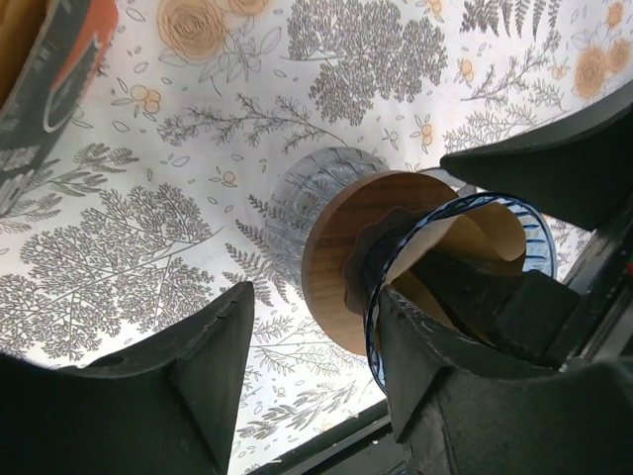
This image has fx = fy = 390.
As for point column 498, row 36 and the wooden collar seen at column 341, row 259, the farther away is point column 498, row 36.
distance from the wooden collar seen at column 341, row 259 to point column 191, row 448 is roughly 12.0 cm
From the lens, point column 585, row 111 is about 14.3 cm away.
The distance from the camera to point column 171, row 307 minus the distance to point column 191, row 448 comes out to 19.0 cm.
The distance from the camera to point column 41, row 294 minus the distance to point column 412, row 183 comes out to 4.5 cm.
From the viewpoint of this photo, point column 356, row 48 is 27.2 cm away.
